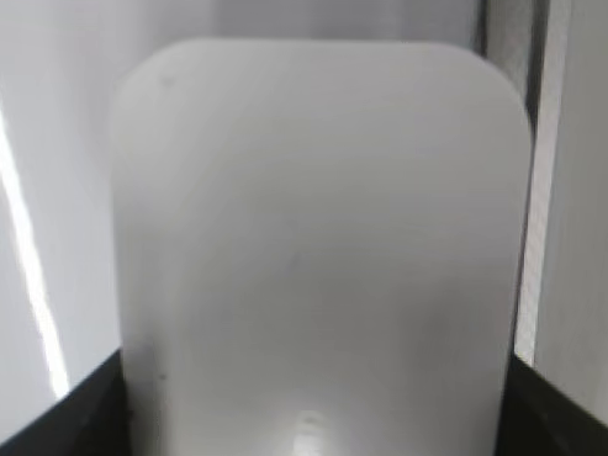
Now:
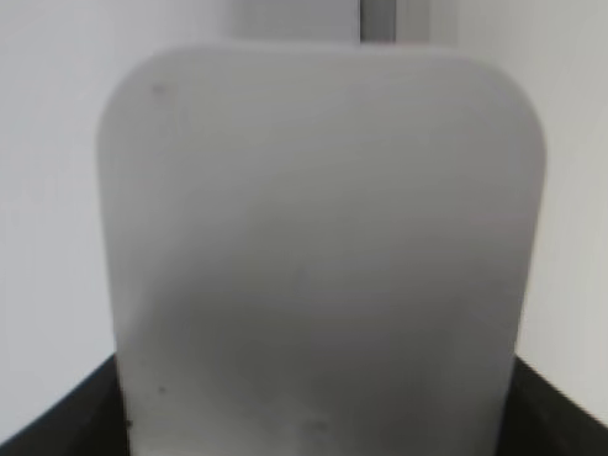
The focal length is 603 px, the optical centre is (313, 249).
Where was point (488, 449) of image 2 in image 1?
on the gripper
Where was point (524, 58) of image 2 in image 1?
out of view
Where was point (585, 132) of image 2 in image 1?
out of view
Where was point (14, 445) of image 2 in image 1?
on the gripper
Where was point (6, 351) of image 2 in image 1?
out of view
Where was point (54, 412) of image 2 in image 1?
on the gripper
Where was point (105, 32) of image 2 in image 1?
out of view
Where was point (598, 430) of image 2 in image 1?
on the gripper
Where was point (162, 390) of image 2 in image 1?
moved
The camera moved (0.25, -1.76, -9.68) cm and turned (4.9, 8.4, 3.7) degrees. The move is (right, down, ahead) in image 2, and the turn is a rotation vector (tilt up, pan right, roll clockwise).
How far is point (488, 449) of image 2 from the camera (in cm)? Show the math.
Same point in image 1: it moves with the camera, so can't triangulate
Depth ≈ 10.1 cm
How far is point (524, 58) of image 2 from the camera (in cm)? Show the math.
Same point in image 1: out of view, so can't triangulate
Depth ≈ 24.7 cm
